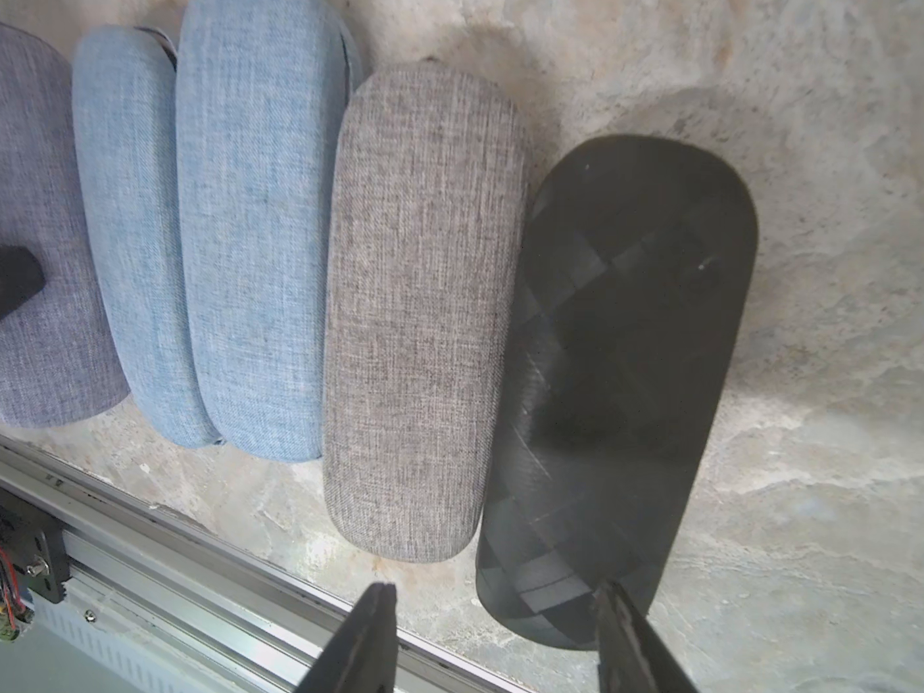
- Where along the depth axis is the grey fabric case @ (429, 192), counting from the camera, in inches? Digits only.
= 4.9
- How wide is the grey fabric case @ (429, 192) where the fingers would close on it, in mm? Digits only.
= 58
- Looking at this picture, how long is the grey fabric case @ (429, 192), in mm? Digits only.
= 152
